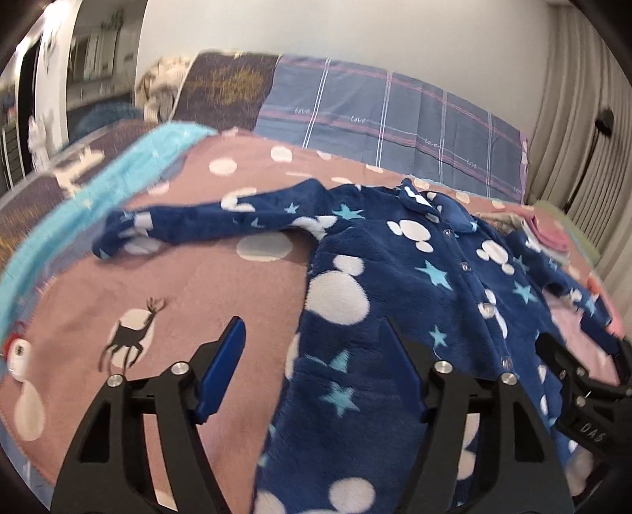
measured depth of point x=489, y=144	0.940 m
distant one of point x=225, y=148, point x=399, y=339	point x=225, y=148
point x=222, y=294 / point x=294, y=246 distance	0.110 m
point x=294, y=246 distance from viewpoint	0.302 m
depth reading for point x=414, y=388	0.068 m
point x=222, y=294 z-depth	0.232 m
